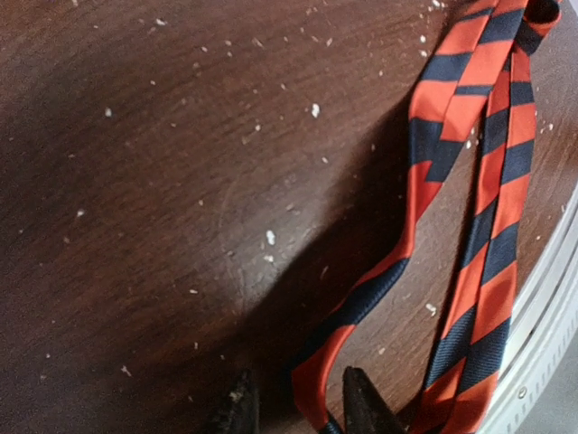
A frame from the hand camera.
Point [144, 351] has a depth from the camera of 88 mm.
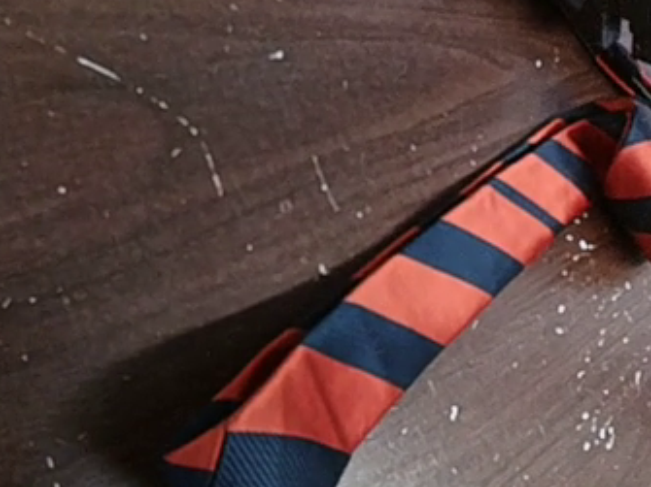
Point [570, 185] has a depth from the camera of 273 mm.
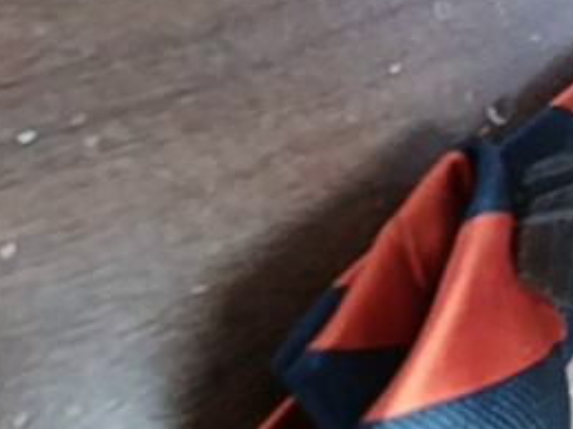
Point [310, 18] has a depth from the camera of 111 mm.
